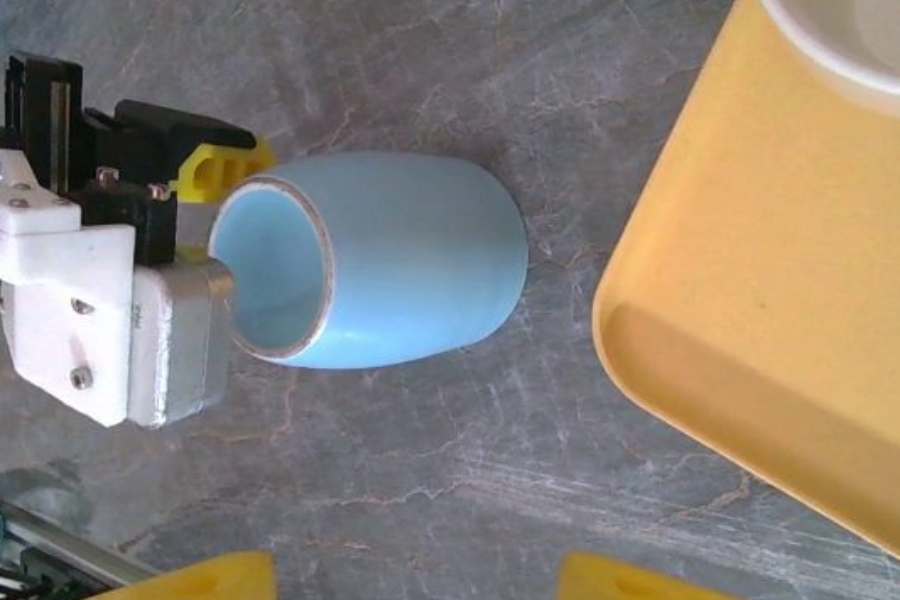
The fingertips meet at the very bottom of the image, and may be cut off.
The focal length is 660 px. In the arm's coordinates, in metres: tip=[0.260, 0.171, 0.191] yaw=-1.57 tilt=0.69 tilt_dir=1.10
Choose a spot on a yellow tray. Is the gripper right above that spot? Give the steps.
Yellow tray: at (770, 310)
Where the gripper would land: (708, 373)
Error right in the picture: about 0.018 m
Error up in the picture: about 0.023 m
Picture right, in the arm's axes = (cos(yaw), sin(yaw)) = (cos(-1.57), sin(-1.57)) = (0.001, -1.000)
Picture up, in the arm's axes = (-sin(yaw), cos(yaw)) = (1.000, 0.001)
Move = error right * picture right + error up * picture up = 0.018 * (0.001, -1.000) + 0.023 * (1.000, 0.001) = (0.023, -0.018) m
New position = tip + move = (0.260, 0.171) + (0.023, -0.018) = (0.283, 0.153) m
Distance to move = sqrt(0.023^2 + (-0.018)^2) = 0.029 m
Lined up (within 0.02 m)? 0.029 >= 0.02, so no
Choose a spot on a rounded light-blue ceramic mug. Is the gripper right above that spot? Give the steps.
Rounded light-blue ceramic mug: at (368, 259)
Where the gripper would land: (708, 373)
Error right in the picture: about -0.080 m
Error up in the picture: about 0.040 m
Picture right, in the arm's axes = (cos(yaw), sin(yaw)) = (cos(-1.57), sin(-1.57)) = (0.001, -1.000)
Picture up, in the arm's axes = (-sin(yaw), cos(yaw)) = (1.000, 0.001)
Move = error right * picture right + error up * picture up = -0.080 * (0.001, -1.000) + 0.040 * (1.000, 0.001) = (0.040, 0.080) m
New position = tip + move = (0.260, 0.171) + (0.040, 0.080) = (0.300, 0.251) m
Distance to move = sqrt(0.040^2 + 0.080^2) = 0.089 m
Lined up (within 0.02 m)? 0.089 >= 0.02, so no
